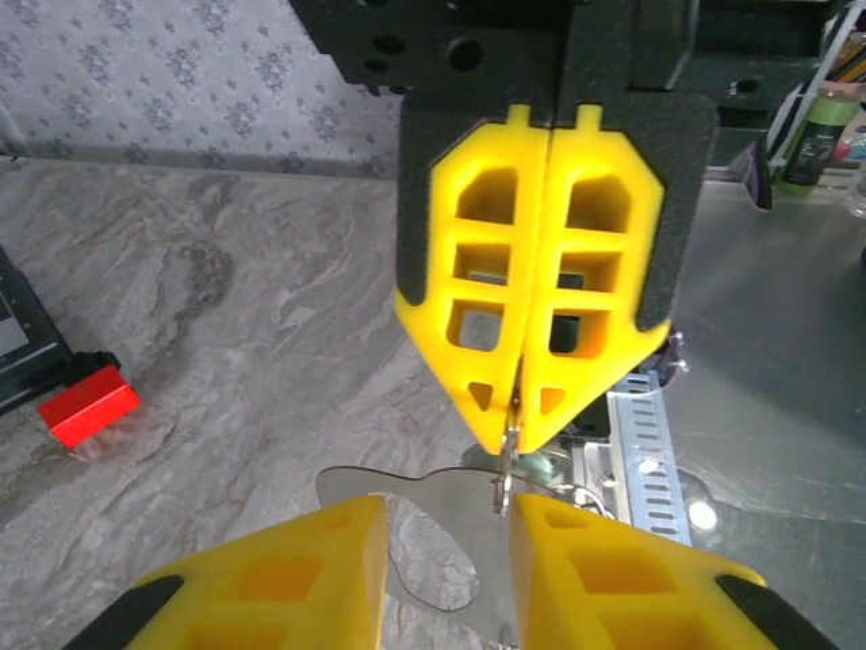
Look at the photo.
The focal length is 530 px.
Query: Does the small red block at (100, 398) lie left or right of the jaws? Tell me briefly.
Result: Left for the small red block at (100, 398).
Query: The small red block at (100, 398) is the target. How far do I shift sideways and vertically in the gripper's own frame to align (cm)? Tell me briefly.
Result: Go 26.9 cm left and 15.6 cm down.
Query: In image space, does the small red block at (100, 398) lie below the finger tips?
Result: No.
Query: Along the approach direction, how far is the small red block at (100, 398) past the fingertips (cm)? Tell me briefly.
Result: 27.3 cm along the approach axis.
